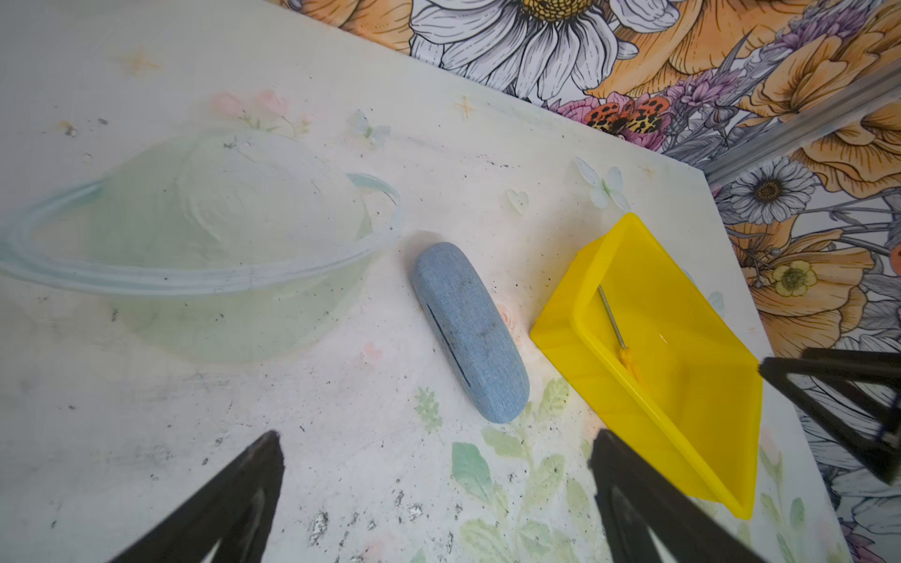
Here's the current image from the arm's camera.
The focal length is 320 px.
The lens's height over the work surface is 27.4 cm.
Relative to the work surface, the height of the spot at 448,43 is 2.5 cm.
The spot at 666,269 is 6.9 cm above the work surface.
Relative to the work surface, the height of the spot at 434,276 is 3.2 cm.
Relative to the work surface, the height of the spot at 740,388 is 5.9 cm.
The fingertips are 17.6 cm off the work surface.
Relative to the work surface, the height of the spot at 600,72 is 7.1 cm.
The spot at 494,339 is 3.5 cm above the work surface.
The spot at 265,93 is 0.0 cm above the work surface.
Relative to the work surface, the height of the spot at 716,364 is 4.1 cm.
